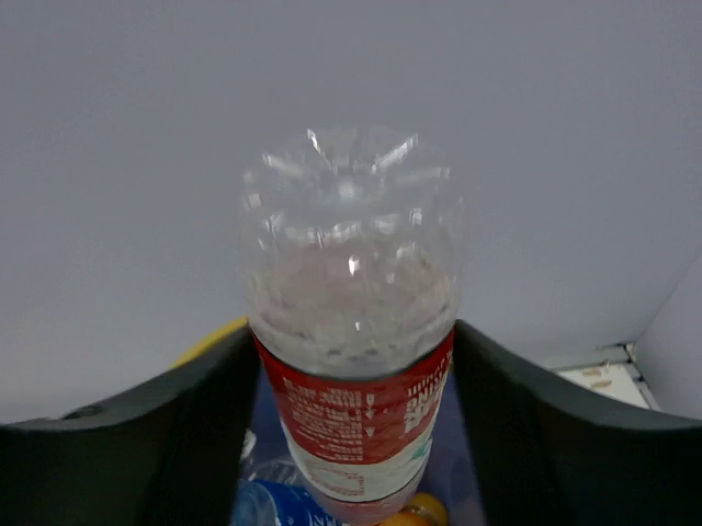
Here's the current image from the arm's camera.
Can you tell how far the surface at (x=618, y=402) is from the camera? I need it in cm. About 7.7 centimeters.
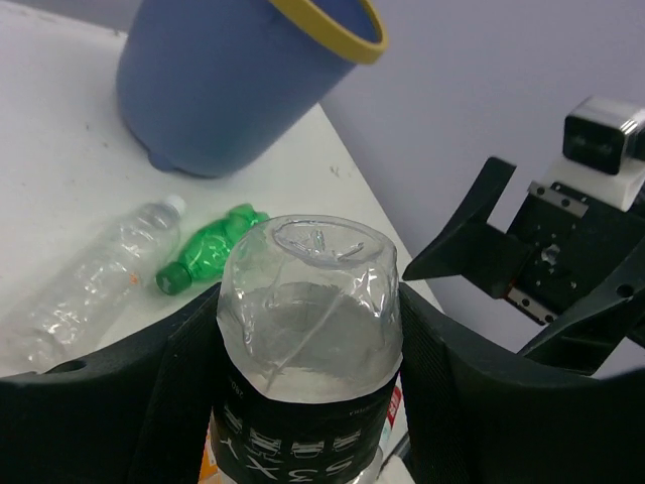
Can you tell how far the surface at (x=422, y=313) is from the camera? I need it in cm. About 11.0 centimeters.
